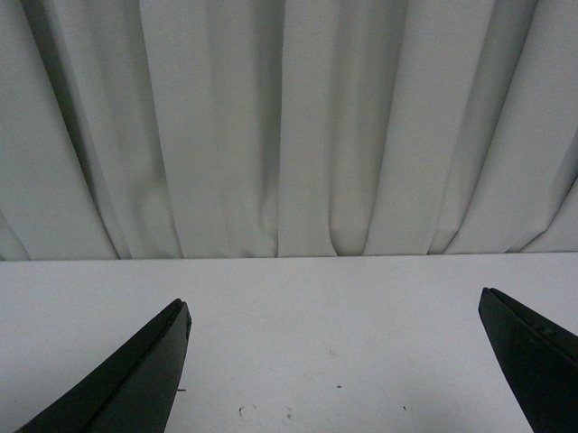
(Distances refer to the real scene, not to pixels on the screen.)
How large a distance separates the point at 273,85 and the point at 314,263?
25.9 centimetres

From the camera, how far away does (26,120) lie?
39.7 cm

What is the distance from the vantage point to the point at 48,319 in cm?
44.0

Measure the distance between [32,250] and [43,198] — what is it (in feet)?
0.350

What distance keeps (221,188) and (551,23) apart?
1.250 feet

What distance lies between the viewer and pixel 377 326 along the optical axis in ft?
1.404

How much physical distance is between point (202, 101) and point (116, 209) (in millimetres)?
201

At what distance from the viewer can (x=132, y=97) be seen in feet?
1.302

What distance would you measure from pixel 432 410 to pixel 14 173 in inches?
21.15

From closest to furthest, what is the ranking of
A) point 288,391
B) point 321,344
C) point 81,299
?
1. point 288,391
2. point 321,344
3. point 81,299

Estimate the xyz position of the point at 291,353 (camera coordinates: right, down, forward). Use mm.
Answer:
(2, 146, 396)

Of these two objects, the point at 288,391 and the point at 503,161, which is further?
the point at 503,161

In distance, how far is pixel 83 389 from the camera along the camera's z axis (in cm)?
6.5

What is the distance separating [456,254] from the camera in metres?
0.544

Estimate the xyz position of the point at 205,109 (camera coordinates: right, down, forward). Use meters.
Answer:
(-0.090, -0.119, 0.384)

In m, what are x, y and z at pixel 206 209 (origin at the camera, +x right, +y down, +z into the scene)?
(-0.108, -0.015, 0.468)

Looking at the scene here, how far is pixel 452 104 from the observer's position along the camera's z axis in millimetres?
382

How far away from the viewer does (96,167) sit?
451 millimetres

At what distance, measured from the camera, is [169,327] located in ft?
0.276

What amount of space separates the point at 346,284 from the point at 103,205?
348mm

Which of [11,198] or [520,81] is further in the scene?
[11,198]

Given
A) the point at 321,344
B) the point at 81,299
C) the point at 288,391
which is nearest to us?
the point at 288,391
